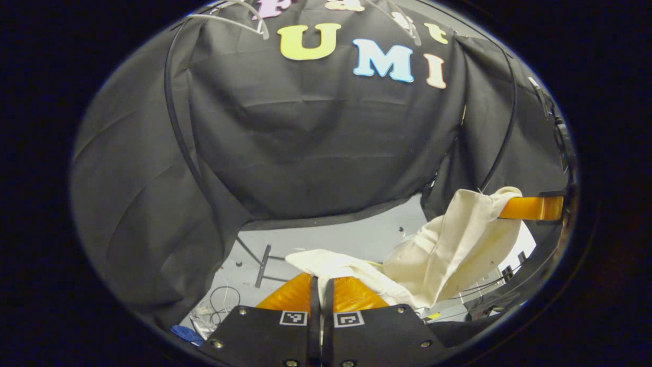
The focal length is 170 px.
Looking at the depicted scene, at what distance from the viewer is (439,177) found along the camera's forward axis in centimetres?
118.6

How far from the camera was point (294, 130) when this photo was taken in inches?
34.04

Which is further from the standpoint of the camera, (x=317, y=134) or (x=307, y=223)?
(x=307, y=223)

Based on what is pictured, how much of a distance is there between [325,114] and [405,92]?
51.4 cm

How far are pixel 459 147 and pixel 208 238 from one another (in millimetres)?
1876

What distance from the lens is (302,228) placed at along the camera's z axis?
4.214 ft

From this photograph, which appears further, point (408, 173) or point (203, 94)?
point (408, 173)

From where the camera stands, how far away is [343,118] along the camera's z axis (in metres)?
0.868

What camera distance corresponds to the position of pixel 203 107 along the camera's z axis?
2.140 feet

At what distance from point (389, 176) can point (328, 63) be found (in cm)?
94.8

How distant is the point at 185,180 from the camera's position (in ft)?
2.117

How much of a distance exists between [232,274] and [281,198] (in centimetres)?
76.9

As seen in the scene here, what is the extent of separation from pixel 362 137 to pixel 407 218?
86.1 centimetres

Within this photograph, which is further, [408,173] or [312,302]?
[408,173]

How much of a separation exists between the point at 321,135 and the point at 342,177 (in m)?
0.353

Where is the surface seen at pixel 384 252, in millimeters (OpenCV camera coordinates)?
(424, 557, 1082)

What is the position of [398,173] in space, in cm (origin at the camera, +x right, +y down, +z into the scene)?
(54.2, -8.9, 118.9)

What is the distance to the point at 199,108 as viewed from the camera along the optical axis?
0.645 meters

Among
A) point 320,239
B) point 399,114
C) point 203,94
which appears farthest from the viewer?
point 320,239

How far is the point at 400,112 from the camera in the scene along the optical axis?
0.875 meters

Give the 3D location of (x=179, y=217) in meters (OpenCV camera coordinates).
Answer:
(-0.748, 0.199, 0.615)

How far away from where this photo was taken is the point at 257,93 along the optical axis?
27.24 inches

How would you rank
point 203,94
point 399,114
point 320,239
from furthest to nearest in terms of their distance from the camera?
point 320,239
point 399,114
point 203,94
